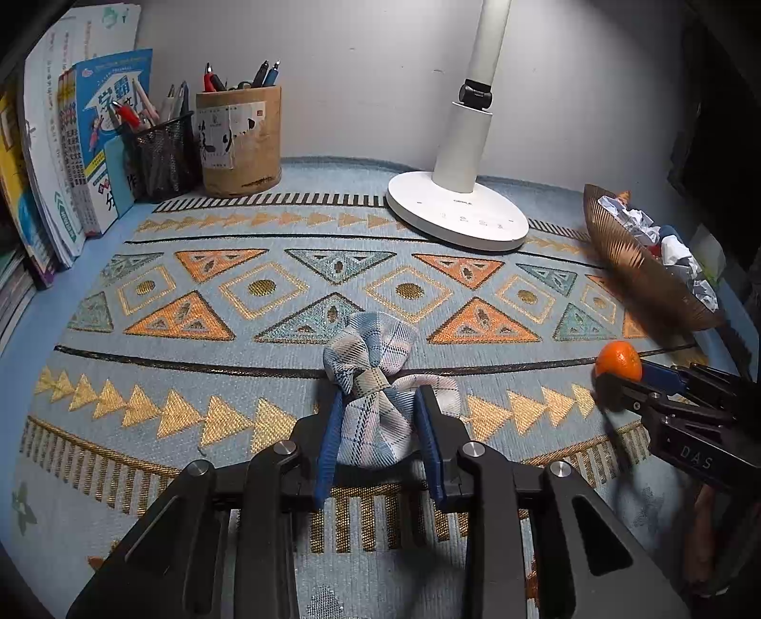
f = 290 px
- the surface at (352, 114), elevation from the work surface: 3 inches
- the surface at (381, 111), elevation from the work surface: 3 inches
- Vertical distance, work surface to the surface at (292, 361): 0 inches
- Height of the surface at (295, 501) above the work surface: 2 inches
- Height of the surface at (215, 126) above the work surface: 3 inches
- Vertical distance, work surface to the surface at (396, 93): 4 inches
